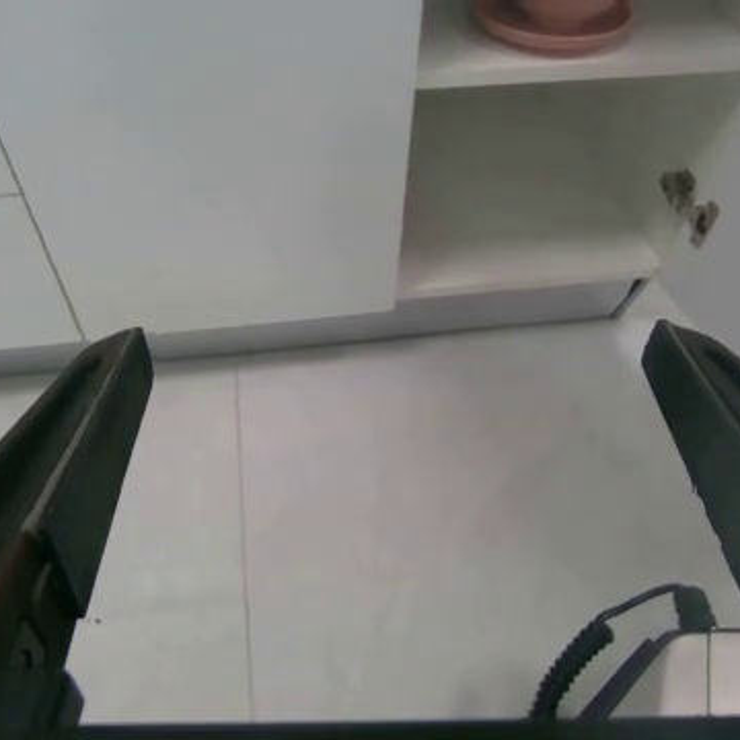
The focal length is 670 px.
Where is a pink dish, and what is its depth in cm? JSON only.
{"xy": [593, 38], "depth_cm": 67.3}
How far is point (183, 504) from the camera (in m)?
0.804
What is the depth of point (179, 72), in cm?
58.4
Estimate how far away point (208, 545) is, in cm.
77.0
